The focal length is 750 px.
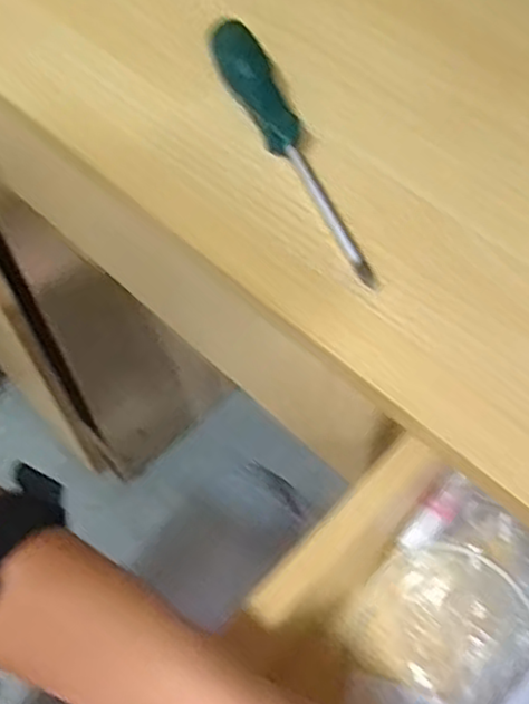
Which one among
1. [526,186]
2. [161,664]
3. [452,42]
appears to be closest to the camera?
[161,664]

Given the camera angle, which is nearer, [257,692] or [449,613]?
[257,692]

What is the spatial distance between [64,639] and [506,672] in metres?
0.227

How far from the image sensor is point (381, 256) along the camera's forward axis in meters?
0.367

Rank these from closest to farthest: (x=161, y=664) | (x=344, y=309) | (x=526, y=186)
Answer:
1. (x=161, y=664)
2. (x=344, y=309)
3. (x=526, y=186)

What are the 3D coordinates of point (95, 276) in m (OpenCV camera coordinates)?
(-0.166, -0.077, 0.766)

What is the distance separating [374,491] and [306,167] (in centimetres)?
17.2

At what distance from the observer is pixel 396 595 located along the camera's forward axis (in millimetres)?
414

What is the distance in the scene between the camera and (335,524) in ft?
1.191

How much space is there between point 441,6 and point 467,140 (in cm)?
14.5

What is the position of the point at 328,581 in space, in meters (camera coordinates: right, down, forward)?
(0.031, 0.109, 0.362)

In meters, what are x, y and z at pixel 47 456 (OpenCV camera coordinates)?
(-0.313, 0.151, 1.148)

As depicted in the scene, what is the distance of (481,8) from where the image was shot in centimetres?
49.1

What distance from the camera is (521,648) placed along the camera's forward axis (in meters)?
0.381

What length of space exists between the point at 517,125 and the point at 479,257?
0.355 feet

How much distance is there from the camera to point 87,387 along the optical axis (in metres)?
0.884

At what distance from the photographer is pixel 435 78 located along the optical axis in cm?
44.7

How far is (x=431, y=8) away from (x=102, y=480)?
0.855 m

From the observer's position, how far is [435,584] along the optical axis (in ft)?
1.346

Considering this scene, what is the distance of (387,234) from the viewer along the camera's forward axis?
0.374 metres

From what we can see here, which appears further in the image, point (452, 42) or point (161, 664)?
point (452, 42)

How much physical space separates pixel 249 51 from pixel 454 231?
16.1 centimetres
